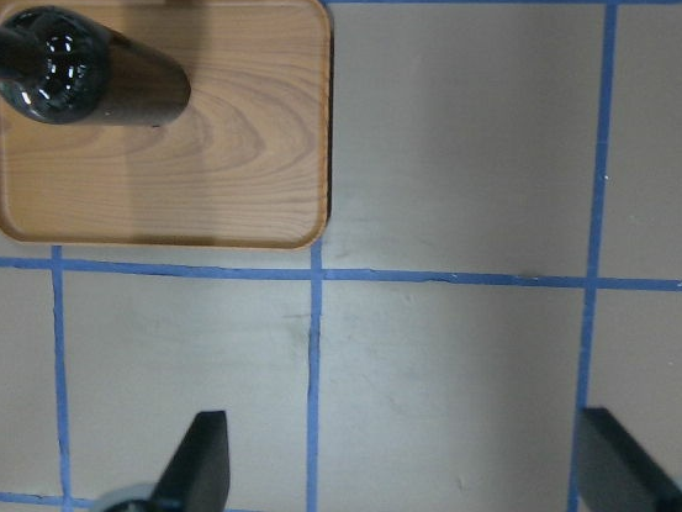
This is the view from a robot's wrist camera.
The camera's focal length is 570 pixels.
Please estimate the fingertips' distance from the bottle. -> 295 mm
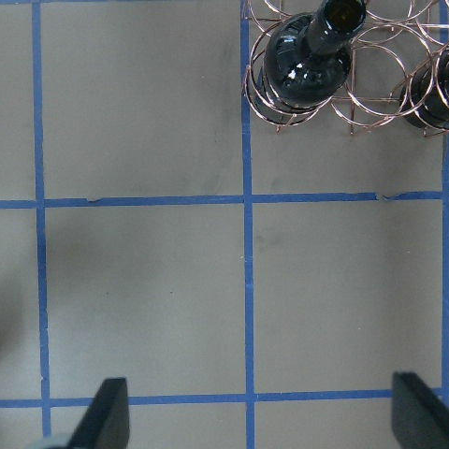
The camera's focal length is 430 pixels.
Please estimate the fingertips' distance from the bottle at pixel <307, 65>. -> 250 mm
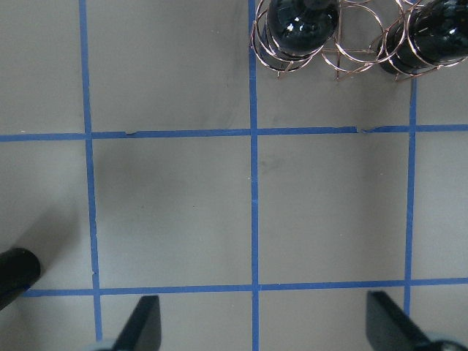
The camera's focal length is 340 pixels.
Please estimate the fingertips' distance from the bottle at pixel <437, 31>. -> 339 mm
